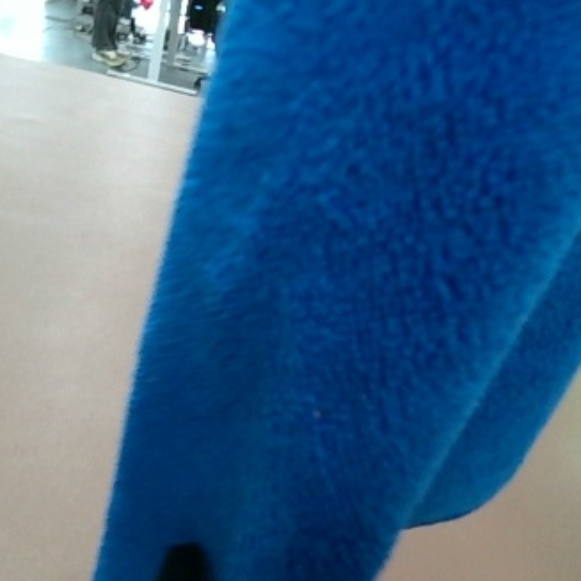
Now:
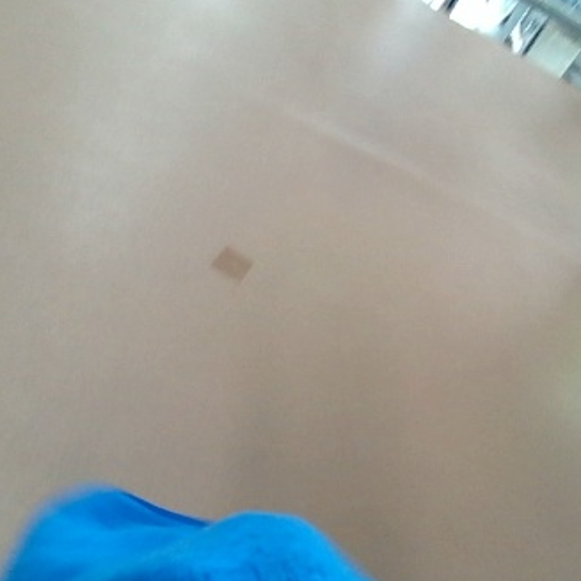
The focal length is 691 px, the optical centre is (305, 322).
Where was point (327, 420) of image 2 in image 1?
hidden
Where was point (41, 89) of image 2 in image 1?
out of view
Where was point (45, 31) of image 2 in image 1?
out of view
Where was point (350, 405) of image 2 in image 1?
hidden
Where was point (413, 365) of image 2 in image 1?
hidden
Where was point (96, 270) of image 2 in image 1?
out of view
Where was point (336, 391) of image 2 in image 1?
hidden
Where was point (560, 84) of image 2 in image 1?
hidden
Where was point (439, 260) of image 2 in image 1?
hidden
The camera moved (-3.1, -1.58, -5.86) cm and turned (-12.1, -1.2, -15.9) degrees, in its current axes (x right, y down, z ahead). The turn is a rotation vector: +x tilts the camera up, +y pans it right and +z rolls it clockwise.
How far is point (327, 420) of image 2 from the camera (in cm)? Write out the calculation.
In image 1: hidden, so can't triangulate
Depth by eye ≈ 43.5 cm
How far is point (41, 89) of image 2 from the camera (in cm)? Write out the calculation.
In image 1: out of view, so can't triangulate
Depth by eye ≈ 54.5 cm
